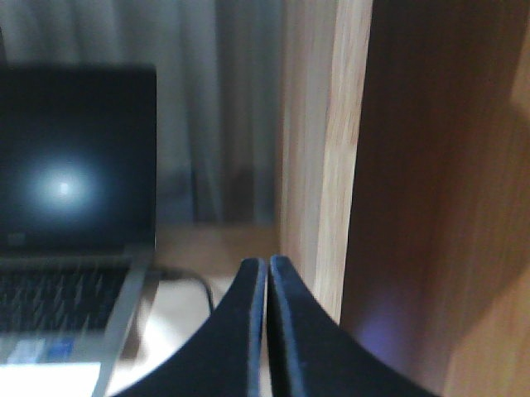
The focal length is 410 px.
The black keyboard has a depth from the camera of 14.7 inches.
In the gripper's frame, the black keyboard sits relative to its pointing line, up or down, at 6.2 inches down.
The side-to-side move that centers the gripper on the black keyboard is 7.7 inches to the left.
